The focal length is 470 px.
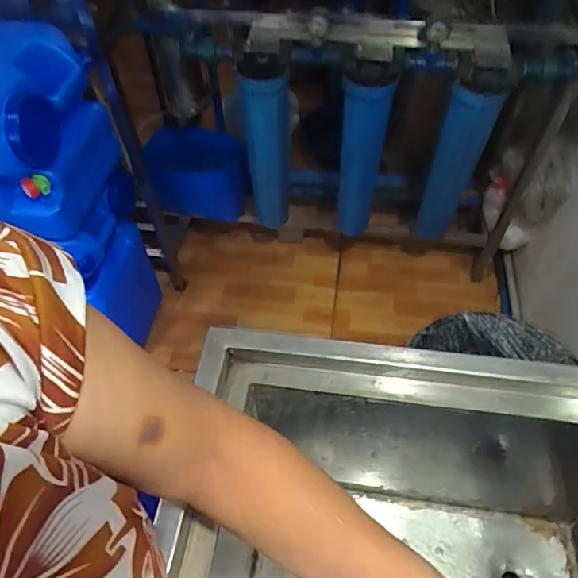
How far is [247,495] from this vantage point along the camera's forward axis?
32.9cm

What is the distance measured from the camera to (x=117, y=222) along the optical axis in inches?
51.92

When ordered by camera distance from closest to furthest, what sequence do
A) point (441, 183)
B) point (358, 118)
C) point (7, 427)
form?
point (7, 427)
point (358, 118)
point (441, 183)

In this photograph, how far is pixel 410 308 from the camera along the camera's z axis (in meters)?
2.01

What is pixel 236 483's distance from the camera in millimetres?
329

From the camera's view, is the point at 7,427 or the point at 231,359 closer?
the point at 7,427

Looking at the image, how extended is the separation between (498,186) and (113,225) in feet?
4.13

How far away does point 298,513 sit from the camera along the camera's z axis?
0.33 meters

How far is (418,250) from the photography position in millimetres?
1792

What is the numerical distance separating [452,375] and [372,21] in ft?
3.02

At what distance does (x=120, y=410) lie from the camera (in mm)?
255

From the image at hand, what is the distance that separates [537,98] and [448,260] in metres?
0.62

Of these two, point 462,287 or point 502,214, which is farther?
point 462,287

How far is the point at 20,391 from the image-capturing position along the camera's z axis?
7.47 inches

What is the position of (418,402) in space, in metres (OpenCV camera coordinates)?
(0.143, 0.125, 0.519)

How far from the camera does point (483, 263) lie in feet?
5.84

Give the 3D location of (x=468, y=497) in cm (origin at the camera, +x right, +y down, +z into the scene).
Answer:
(32.1, 37.4, 84.2)

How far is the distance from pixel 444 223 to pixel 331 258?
45.4cm

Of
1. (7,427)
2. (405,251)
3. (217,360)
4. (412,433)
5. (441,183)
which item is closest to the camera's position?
(7,427)

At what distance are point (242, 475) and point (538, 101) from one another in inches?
58.80

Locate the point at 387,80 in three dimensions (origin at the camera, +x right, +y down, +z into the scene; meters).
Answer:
(0.230, -0.489, 1.103)

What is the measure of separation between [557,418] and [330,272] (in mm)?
1363

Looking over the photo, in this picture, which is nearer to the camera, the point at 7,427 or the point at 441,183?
the point at 7,427
